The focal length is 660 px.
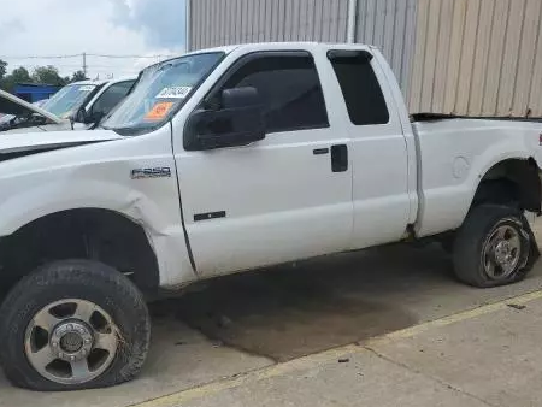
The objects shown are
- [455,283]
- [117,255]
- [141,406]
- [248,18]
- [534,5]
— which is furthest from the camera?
[248,18]

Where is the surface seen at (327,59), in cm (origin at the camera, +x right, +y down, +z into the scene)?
(40, -103, 483)

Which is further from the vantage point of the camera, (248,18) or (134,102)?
(248,18)

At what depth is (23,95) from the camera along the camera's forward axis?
24601 millimetres

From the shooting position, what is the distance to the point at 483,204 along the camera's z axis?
5.98 meters

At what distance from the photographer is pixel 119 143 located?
381 centimetres

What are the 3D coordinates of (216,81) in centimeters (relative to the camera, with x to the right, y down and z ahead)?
(-35, -78, 425)

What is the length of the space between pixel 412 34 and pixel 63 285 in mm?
11600

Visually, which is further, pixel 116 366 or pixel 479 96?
pixel 479 96

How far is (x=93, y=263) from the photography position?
12.4 feet

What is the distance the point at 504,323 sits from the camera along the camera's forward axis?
4.90m

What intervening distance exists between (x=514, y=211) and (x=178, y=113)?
3.38 meters

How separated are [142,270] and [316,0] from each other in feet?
42.6

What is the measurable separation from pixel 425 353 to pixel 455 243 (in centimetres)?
177

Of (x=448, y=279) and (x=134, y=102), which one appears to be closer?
(x=134, y=102)

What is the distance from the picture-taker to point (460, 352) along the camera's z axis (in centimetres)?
434

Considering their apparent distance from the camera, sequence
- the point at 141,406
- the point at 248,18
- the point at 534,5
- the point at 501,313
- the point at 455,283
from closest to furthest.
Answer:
1. the point at 141,406
2. the point at 501,313
3. the point at 455,283
4. the point at 534,5
5. the point at 248,18

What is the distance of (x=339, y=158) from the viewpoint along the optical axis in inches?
184

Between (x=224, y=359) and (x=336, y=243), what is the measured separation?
1178mm

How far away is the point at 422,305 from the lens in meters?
5.40

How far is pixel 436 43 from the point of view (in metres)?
13.3

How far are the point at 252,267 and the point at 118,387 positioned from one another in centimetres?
118

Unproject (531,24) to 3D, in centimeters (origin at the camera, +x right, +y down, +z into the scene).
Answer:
(445, -305, 1173)
